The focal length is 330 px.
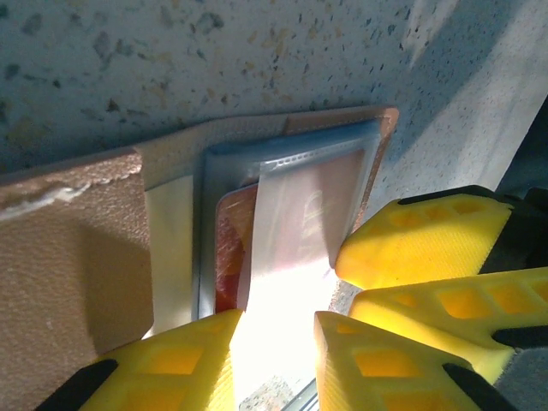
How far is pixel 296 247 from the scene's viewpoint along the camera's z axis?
0.334 feet

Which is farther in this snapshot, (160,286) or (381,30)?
(381,30)

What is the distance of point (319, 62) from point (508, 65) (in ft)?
0.71

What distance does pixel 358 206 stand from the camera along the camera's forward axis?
121 millimetres

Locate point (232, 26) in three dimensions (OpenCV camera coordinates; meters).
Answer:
(-0.008, -0.036, 0.067)

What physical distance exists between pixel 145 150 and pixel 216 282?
0.130 ft

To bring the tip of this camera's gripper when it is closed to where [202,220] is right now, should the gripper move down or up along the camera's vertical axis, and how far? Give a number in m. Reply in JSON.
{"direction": "up", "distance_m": 0.031}

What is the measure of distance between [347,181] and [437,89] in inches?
3.63

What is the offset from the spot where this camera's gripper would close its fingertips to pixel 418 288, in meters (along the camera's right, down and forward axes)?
(0.040, -0.010, 0.002)

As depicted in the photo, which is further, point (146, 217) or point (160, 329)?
point (160, 329)

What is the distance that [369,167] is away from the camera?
11.2 centimetres

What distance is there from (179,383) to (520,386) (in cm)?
7.8

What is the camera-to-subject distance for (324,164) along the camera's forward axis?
0.09 m

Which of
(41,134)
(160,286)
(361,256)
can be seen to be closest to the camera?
(41,134)

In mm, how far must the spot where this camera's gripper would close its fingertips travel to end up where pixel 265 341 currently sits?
32

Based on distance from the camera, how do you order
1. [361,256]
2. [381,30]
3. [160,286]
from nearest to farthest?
[160,286] < [381,30] < [361,256]

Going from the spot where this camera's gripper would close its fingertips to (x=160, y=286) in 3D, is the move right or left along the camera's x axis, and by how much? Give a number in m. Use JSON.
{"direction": "left", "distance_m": 0.028}

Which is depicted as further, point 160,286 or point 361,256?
point 361,256

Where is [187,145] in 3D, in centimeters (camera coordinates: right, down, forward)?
(-1.8, -1.2, 6.9)

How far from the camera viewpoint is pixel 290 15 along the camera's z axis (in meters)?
0.08

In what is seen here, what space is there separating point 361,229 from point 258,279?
2.00 inches

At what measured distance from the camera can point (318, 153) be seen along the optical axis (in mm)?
88

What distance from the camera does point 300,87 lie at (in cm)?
9.0

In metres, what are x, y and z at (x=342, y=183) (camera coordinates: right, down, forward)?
(0.021, -0.007, 0.103)

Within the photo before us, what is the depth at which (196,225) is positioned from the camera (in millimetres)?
80

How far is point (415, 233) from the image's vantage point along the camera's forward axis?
0.12 m

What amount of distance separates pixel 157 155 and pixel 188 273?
0.03 meters
